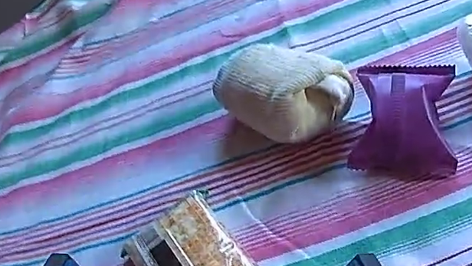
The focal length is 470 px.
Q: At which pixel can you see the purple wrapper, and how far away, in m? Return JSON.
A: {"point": [403, 119], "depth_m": 0.22}
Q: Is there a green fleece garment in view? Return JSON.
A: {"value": false}
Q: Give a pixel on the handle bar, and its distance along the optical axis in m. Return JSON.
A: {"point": null, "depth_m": null}
